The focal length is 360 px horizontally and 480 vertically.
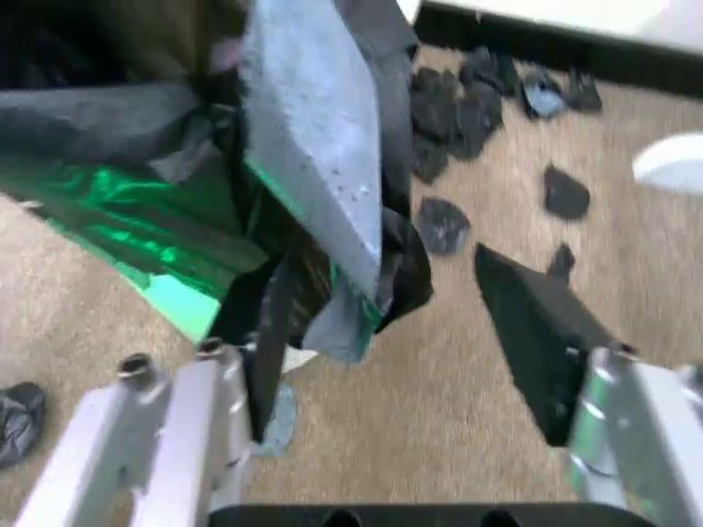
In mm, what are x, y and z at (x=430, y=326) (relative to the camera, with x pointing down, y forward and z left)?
(49, 381, -88)

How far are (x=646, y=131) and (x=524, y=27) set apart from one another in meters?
0.195

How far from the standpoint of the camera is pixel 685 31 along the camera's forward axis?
1.567 feet

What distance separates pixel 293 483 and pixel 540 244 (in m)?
0.334

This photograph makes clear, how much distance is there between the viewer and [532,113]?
49.1 cm

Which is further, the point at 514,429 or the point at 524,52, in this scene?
the point at 524,52

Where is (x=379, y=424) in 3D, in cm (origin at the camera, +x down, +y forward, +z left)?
(11.4, 34.2, -3.1)

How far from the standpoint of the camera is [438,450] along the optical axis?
331mm

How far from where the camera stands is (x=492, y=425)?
1.107ft

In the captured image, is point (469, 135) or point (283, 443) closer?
point (283, 443)

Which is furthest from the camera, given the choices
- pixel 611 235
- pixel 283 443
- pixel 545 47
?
pixel 545 47

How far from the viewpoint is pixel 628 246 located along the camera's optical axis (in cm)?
41.3

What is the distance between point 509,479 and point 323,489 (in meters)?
0.166

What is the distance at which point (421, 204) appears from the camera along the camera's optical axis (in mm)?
439

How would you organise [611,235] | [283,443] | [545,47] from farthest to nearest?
[545,47] → [611,235] → [283,443]

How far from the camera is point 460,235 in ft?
1.385

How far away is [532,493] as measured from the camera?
0.314 m

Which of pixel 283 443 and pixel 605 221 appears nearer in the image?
pixel 283 443

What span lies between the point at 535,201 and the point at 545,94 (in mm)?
139

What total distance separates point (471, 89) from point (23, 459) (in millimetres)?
602

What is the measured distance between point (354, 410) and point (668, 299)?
0.355 m

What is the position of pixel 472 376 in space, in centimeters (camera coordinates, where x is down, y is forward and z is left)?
(8.4, 35.9, -12.6)

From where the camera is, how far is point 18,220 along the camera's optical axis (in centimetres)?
44.1
